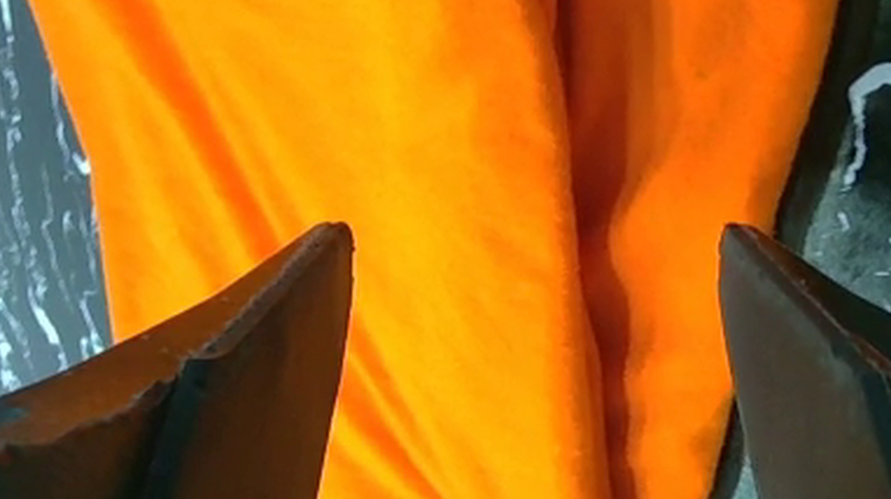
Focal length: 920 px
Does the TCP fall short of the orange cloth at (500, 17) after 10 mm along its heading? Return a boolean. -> True
